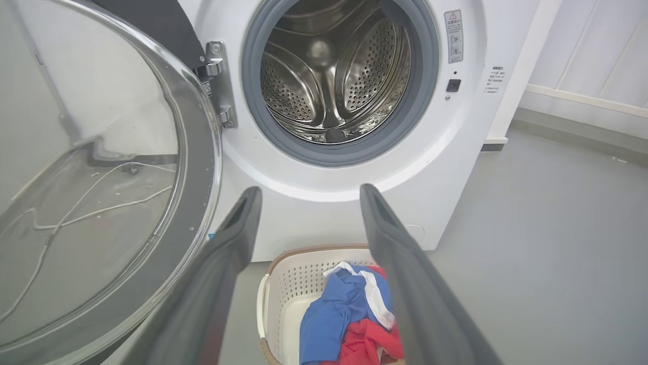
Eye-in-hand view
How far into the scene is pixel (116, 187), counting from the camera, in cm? ~26.4cm
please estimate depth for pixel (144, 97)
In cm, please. ~25.5cm
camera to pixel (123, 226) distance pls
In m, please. ~0.279m
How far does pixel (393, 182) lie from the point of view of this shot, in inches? ~21.7in
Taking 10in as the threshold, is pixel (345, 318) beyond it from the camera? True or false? true
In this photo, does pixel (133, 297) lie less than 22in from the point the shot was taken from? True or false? true
